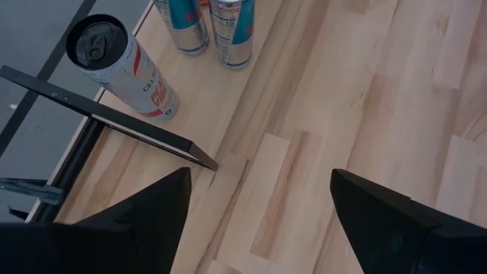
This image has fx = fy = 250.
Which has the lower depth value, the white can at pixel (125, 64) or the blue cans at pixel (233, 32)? The white can.
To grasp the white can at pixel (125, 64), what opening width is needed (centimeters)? 5.2 cm.
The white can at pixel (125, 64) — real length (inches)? 6.0 in.
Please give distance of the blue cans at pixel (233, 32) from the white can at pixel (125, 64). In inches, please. 5.0 in.
